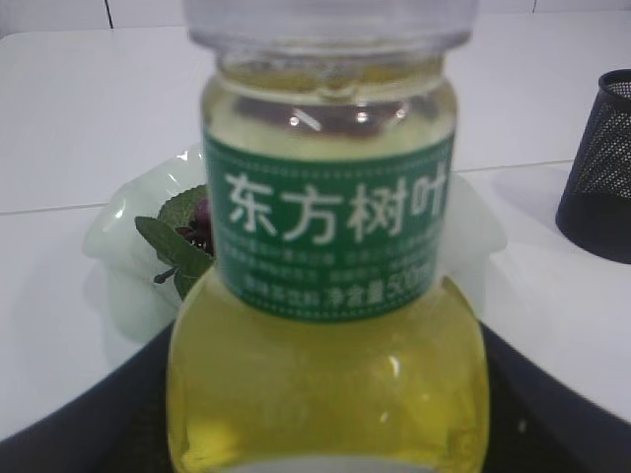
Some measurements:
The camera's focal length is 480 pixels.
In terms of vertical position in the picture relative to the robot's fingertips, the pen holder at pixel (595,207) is further up.
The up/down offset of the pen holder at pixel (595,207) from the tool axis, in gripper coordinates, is 1.3 inches down.
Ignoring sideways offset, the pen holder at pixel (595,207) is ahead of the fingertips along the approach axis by 7.8 inches.
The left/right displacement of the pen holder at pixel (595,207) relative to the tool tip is 7.0 inches right.
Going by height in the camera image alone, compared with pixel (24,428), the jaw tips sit higher.
